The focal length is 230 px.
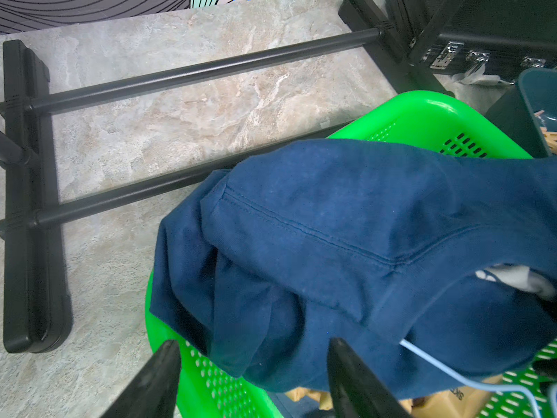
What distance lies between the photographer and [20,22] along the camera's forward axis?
35.5cm

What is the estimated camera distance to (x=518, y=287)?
17.3 cm

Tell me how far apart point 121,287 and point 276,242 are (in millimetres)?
198

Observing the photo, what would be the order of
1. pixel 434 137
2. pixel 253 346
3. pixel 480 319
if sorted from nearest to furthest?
1. pixel 253 346
2. pixel 480 319
3. pixel 434 137

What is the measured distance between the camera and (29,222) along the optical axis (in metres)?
0.215

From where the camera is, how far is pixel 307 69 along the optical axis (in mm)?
411

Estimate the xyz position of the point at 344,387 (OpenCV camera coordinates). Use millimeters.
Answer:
(21, 55, 79)

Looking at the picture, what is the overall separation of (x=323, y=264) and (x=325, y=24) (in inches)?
19.28

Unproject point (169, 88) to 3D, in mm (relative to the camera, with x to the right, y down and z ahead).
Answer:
(-168, -171, 344)

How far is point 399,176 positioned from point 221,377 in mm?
203

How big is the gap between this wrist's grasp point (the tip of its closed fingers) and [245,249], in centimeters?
6.3

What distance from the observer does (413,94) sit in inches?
11.11

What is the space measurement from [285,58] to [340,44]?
103 millimetres

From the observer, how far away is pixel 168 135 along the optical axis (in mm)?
315

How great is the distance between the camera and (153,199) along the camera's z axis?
276 millimetres

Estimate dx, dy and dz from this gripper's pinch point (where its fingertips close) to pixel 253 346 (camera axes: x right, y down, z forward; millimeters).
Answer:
(-6, 32, 57)

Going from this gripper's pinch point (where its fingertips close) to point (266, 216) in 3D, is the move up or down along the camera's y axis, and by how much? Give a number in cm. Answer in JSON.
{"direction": "up", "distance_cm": 4.7}

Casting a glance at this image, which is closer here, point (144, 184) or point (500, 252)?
point (500, 252)

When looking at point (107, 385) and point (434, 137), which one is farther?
point (434, 137)

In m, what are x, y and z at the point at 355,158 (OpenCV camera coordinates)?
(0.057, -0.036, 0.186)

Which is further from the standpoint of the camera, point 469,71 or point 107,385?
point 469,71

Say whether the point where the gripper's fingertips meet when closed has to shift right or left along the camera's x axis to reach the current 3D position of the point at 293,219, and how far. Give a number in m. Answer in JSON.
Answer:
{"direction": "right", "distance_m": 0.019}

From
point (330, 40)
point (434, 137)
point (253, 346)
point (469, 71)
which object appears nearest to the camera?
point (253, 346)

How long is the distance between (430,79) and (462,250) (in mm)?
340

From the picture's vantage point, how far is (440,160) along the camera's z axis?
0.711 feet

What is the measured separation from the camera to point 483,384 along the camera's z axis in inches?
6.64

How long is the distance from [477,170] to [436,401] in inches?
7.27
